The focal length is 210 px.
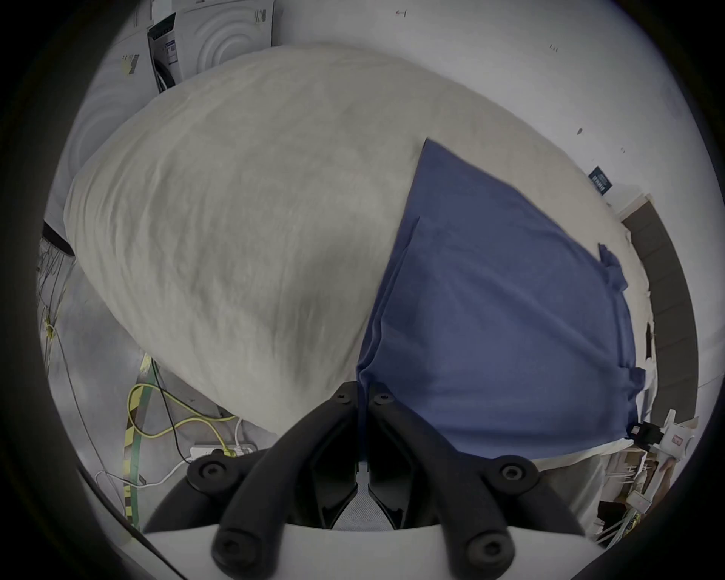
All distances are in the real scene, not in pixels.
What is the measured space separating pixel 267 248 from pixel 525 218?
0.293 metres

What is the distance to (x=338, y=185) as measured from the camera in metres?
0.177

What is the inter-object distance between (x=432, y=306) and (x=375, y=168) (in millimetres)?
146

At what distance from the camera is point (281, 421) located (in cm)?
11.8

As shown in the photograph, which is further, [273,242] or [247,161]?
[247,161]

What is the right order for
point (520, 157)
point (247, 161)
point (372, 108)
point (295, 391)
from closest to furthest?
1. point (295, 391)
2. point (247, 161)
3. point (372, 108)
4. point (520, 157)

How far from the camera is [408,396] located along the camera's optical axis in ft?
0.443

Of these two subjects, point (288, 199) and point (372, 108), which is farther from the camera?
point (372, 108)

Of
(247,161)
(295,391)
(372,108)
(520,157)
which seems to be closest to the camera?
(295,391)

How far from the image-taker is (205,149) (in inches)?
6.72

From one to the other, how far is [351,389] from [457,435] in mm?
112

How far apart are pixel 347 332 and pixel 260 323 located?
58 millimetres

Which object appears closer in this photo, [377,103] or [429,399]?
[429,399]

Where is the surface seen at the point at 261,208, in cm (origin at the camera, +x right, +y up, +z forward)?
(-8.4, 6.8, 15.6)

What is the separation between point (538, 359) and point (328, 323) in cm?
20.6

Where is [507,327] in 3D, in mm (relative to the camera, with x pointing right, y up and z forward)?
(131, -34, 165)

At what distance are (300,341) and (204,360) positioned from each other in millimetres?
75

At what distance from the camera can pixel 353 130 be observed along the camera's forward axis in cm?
21.4

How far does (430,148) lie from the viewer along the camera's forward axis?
8.76 inches

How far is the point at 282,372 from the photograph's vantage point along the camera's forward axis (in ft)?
0.404

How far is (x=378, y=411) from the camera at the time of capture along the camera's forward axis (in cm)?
7.9

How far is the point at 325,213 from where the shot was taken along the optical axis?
0.165m

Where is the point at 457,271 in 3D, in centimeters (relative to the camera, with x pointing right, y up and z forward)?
(8.0, 1.6, 17.0)
